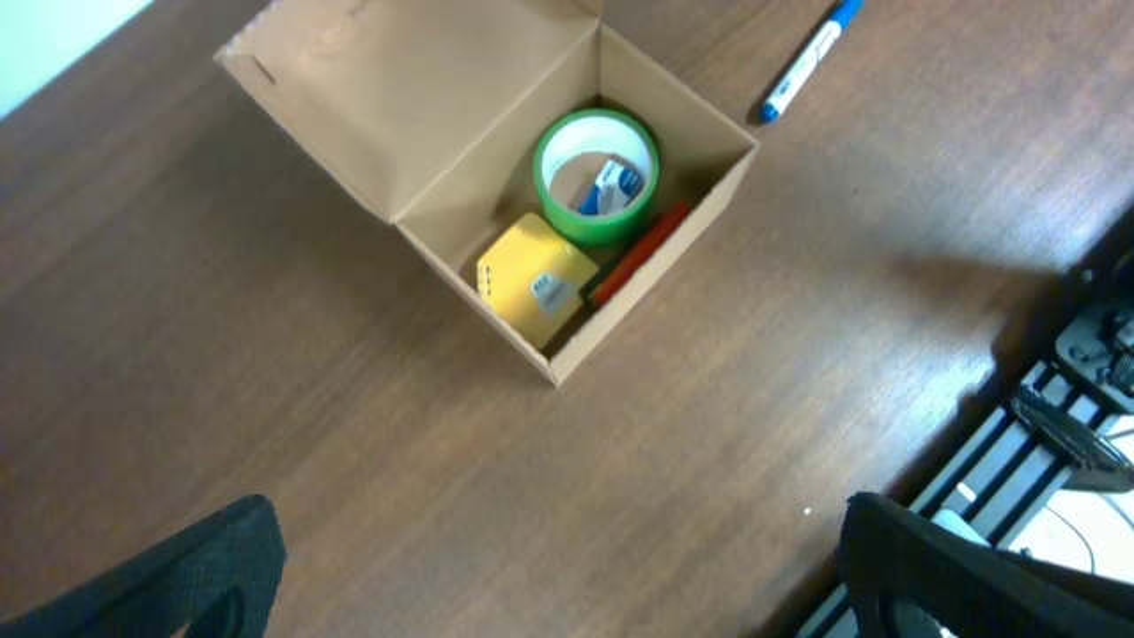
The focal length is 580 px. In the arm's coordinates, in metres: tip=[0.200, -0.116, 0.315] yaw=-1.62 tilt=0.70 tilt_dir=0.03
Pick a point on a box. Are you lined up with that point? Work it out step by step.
Box: pixel (415, 89)
Where the gripper would land if it went straight down: (595, 474)
Offset right in the picture: about -0.114 m
Offset up in the picture: about 0.244 m
Picture right, in the arm's axes = (cos(yaw), sin(yaw)) = (cos(-1.62), sin(-1.62)) = (-0.049, -0.999)
Picture up, in the arm's axes = (-sin(yaw), cos(yaw)) = (0.999, -0.049)
Move = offset right * picture right + offset up * picture up = -0.114 * (-0.049, -0.999) + 0.244 * (0.999, -0.049) = (0.249, 0.102) m
Target = tip + move = (0.200, -0.116) + (0.249, 0.102) = (0.449, -0.014) m
Distance to move = sqrt(0.249^2 + 0.102^2) = 0.269 m
Lined up (within 0.02 m)? 0.269 >= 0.02, so no
